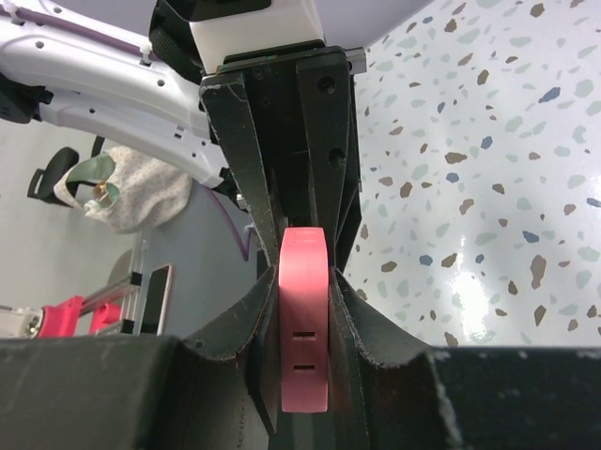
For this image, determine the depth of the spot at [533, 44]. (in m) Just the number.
0.410
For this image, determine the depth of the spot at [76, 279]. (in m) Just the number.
1.681
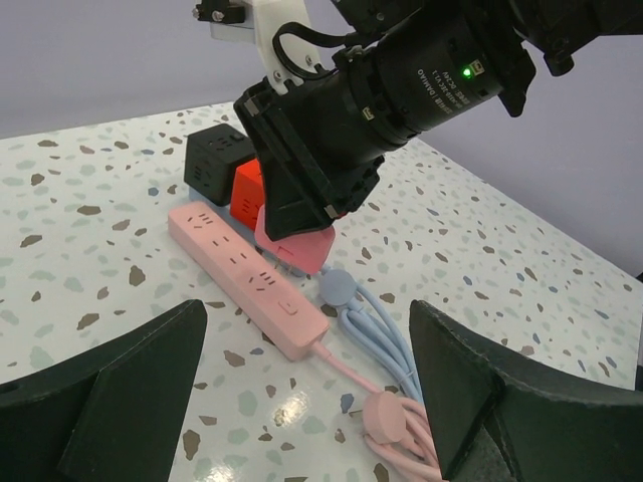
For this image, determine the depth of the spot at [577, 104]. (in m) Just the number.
0.642
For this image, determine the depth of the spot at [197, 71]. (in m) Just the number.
0.624
